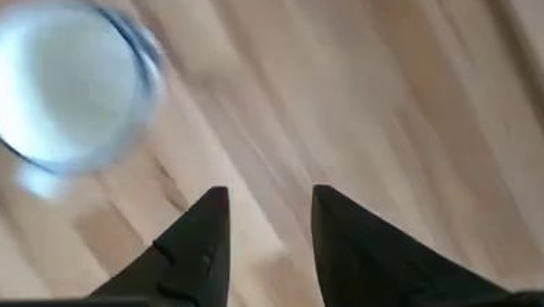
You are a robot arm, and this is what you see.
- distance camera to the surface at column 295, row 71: 317 mm
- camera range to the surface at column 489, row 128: 333 mm
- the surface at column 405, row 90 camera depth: 324 mm
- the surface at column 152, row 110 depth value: 321 mm
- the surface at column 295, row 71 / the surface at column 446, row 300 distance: 267 mm
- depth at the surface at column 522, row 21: 272 mm
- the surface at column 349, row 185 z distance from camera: 341 mm
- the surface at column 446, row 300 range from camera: 61 mm
